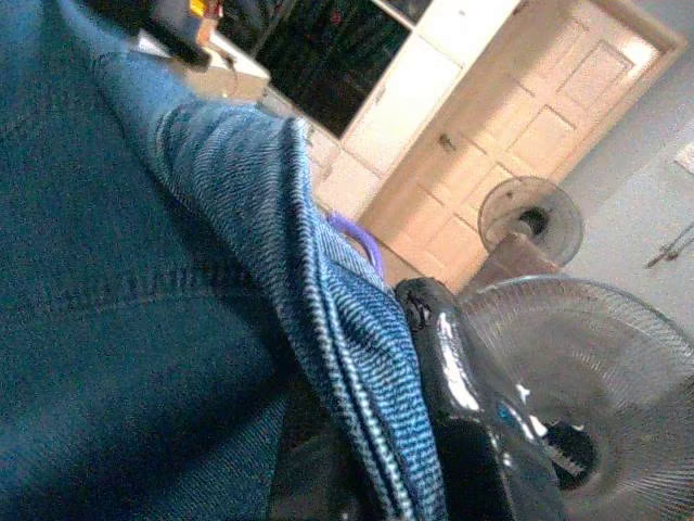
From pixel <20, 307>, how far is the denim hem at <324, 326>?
100 millimetres
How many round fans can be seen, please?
Two
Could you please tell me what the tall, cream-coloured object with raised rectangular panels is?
A door
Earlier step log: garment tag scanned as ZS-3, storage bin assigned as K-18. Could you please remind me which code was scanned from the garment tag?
ZS-3
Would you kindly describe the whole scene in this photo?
The view is tilted and shows an indoor room, with blue denim fabric filling much of the left side. A shiny black object lies beside the fabric at the bottom, near round fans on the right. Behind them are a pale door, white cabinetry with a dark panel, and a light wall.
